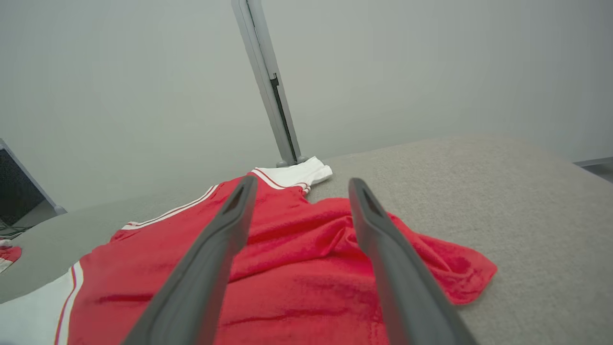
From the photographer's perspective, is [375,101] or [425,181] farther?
[375,101]

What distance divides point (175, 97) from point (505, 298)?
0.808m

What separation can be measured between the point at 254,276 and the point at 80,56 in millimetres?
865

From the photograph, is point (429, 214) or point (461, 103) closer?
point (429, 214)

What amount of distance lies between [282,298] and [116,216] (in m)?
0.441

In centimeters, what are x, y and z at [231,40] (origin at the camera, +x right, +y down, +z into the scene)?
(-19.5, -34.0, 61.2)

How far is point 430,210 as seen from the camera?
263 mm

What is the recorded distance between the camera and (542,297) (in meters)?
0.168

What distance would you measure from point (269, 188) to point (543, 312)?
307 millimetres

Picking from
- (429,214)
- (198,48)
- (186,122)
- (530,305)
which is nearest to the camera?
(530,305)

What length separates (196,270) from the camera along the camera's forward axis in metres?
0.064

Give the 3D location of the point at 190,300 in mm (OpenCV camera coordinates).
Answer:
(-28, 33, 58)

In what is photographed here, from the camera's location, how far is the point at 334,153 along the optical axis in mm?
744

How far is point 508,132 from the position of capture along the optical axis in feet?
2.171

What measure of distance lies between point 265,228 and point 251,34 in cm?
56.0

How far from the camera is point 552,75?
1.906ft

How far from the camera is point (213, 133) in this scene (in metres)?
0.732

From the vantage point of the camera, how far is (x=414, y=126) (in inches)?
26.86

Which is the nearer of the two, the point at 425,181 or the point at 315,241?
the point at 315,241

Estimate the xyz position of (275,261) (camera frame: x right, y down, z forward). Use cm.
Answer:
(-2.7, 8.3, 21.1)

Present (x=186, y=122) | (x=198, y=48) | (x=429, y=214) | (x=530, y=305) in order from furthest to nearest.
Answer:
(x=186, y=122) > (x=198, y=48) > (x=429, y=214) > (x=530, y=305)

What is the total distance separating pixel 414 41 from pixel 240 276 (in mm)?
654

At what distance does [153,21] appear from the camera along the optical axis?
0.602m
